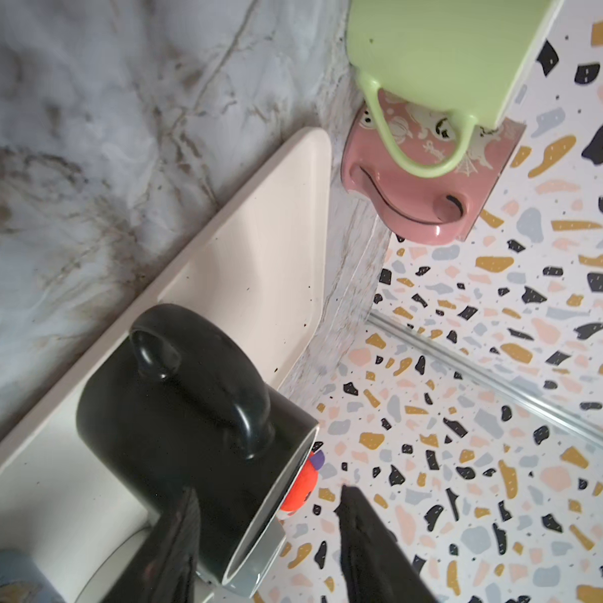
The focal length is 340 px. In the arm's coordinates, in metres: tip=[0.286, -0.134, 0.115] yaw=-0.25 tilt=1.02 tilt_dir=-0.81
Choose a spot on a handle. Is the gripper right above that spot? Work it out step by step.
Handle: pixel (186, 353)
Spot straight below the gripper: (44, 320)
Error right in the picture: about 0.022 m
Error up in the picture: about 0.000 m
Picture right, in the arm's axes = (cos(yaw), sin(yaw)) = (cos(-0.25), sin(-0.25)) = (0.969, -0.247)
Picture up, in the arm's axes = (-sin(yaw), cos(yaw)) = (0.247, 0.969)
Move = error right * picture right + error up * picture up = 0.022 * (0.969, -0.247) + 0.000 * (0.247, 0.969) = (0.021, -0.005) m
Target = tip + move = (0.286, -0.134) + (0.021, -0.005) = (0.307, -0.139) m
Distance to move = sqrt(0.021^2 + (-0.005)^2) = 0.022 m
Lined up (within 0.02 m)? 0.022 >= 0.02, so no
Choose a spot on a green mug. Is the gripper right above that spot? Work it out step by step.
Green mug: pixel (450, 53)
Spot straight below the gripper: (44, 320)
Error right in the picture: about 0.214 m
Error up in the picture: about 0.041 m
Picture right, in the arm's axes = (cos(yaw), sin(yaw)) = (cos(-0.25), sin(-0.25)) = (0.969, -0.247)
Picture up, in the arm's axes = (-sin(yaw), cos(yaw)) = (0.247, 0.969)
Move = error right * picture right + error up * picture up = 0.214 * (0.969, -0.247) + 0.041 * (0.247, 0.969) = (0.217, -0.013) m
Target = tip + move = (0.286, -0.134) + (0.217, -0.013) = (0.503, -0.147) m
Distance to move = sqrt(0.217^2 + (-0.013)^2) = 0.217 m
Lined up (within 0.02 m)? 0.217 >= 0.02, so no
